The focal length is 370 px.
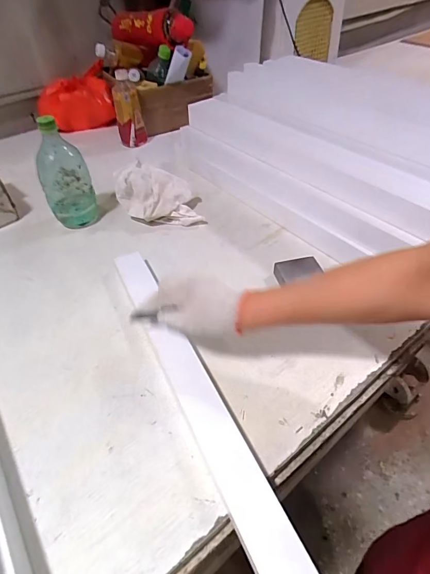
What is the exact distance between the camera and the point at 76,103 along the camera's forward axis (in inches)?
43.99

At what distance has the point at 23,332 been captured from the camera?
1.844ft

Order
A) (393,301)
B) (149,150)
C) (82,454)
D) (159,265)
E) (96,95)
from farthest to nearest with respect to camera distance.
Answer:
(96,95), (149,150), (159,265), (82,454), (393,301)

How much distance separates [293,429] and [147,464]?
0.171 m

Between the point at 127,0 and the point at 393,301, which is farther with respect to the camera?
the point at 127,0

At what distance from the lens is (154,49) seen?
1.097m

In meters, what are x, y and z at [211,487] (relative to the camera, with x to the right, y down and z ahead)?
(-0.004, 0.213, 0.396)

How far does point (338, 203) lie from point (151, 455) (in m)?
0.468

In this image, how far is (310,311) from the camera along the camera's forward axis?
417 millimetres

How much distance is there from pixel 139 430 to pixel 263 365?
0.178m

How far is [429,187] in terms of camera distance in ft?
1.762

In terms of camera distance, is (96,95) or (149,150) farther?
(96,95)

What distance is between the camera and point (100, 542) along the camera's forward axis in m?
0.363

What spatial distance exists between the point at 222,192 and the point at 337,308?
19.41 inches

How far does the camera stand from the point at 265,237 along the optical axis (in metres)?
0.716

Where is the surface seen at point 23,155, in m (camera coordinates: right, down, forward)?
(-0.529, -0.362, 1.028)

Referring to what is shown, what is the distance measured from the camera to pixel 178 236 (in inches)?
28.38

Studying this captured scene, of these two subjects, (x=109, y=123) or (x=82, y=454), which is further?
(x=109, y=123)

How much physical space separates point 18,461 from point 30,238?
479 millimetres

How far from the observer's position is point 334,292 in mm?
402

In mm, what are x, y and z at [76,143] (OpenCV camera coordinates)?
(-400, -413, 1075)

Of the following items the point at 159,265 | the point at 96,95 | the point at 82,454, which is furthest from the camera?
the point at 96,95

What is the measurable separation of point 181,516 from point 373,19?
238.1 cm
